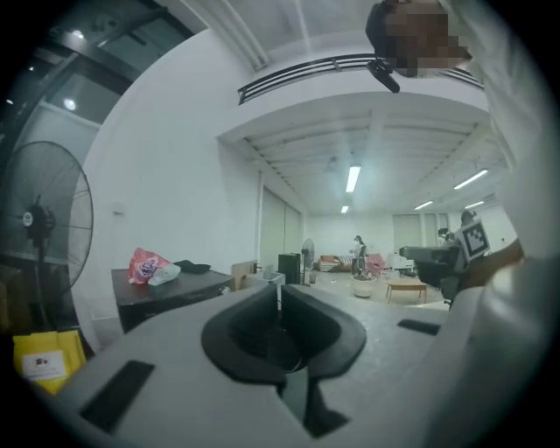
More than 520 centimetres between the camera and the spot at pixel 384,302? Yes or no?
no
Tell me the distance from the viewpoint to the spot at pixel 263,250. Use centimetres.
293.9 centimetres
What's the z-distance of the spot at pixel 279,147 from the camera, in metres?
2.100 metres
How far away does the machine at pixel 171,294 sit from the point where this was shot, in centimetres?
40.4 centimetres
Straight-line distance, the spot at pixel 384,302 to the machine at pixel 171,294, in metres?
3.716 metres
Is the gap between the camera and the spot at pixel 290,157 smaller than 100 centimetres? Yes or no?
no
